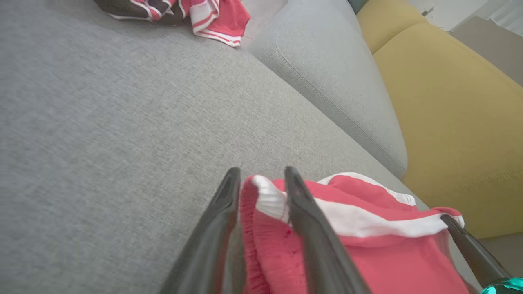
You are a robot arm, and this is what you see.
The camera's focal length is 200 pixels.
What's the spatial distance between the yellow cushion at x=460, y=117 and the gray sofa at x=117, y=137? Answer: The distance is about 837 millimeters.
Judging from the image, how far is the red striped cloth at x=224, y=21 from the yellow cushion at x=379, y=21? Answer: My estimate is 1758 millimeters.
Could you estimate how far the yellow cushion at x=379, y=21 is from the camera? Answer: Close to 1467 millimeters.
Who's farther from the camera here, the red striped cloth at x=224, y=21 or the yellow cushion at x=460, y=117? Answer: The yellow cushion is farther.
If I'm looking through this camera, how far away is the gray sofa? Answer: 114 millimeters, roughly.
